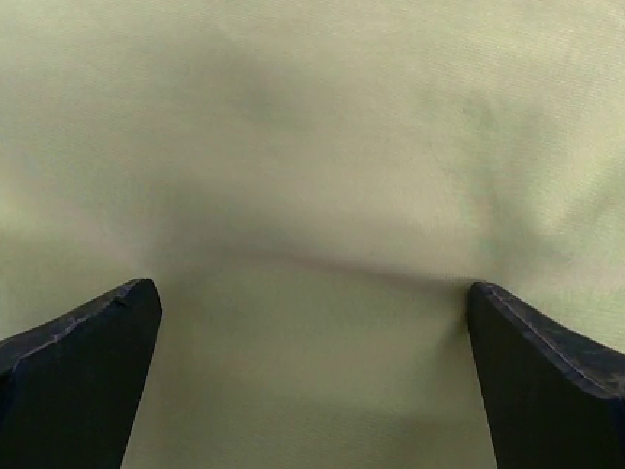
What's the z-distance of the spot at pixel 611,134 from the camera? 5.8 inches
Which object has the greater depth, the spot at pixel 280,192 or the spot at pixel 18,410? the spot at pixel 280,192
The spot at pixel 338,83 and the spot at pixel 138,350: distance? 3.4 inches
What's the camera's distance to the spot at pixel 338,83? 6.1 inches
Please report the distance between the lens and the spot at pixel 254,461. 6.1 inches
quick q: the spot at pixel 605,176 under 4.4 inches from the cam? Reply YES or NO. NO
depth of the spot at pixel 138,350 5.5 inches
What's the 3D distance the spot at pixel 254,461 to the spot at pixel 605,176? 4.8 inches
